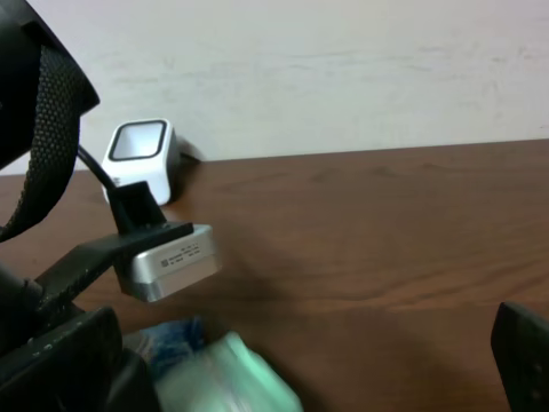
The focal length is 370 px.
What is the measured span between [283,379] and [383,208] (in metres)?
0.255

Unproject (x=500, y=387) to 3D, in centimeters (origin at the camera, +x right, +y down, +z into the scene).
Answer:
(15.5, 12.5, 24.3)

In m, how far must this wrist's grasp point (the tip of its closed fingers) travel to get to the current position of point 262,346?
0.219

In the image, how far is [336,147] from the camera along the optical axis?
615mm

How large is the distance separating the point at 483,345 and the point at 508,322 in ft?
0.750

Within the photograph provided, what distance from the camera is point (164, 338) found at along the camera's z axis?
280 mm

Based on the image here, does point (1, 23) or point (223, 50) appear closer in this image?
point (1, 23)

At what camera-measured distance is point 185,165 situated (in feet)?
2.090

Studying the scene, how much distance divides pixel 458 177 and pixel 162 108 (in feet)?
1.504

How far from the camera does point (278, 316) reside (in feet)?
1.065

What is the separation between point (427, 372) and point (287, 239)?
204 millimetres

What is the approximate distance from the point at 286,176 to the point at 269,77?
154 mm

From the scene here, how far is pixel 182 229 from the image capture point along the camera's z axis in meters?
0.191

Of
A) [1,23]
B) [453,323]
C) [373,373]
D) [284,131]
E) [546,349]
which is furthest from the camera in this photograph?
[284,131]

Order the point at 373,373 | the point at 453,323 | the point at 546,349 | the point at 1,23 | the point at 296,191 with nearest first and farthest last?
the point at 546,349 → the point at 1,23 → the point at 373,373 → the point at 453,323 → the point at 296,191

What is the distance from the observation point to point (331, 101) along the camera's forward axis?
22.71 inches

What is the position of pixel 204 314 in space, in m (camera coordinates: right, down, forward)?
(-0.062, 0.097, 0.339)

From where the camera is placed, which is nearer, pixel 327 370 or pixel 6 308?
pixel 6 308

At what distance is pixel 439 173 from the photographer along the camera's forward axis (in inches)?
20.38

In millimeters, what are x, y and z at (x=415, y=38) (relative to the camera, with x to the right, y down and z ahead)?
(205, -244, 522)

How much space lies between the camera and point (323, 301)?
1.091 ft

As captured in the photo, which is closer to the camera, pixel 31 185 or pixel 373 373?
pixel 31 185

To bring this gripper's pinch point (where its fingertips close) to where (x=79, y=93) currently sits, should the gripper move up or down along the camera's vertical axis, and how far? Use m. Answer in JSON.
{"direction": "up", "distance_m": 0.077}

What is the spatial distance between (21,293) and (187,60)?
1.587 feet

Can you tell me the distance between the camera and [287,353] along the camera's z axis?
291 millimetres

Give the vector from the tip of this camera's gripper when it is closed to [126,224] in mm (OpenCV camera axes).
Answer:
(-86, -24, 111)

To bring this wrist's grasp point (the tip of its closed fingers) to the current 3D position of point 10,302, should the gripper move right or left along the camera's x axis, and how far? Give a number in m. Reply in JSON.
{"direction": "left", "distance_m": 0.103}
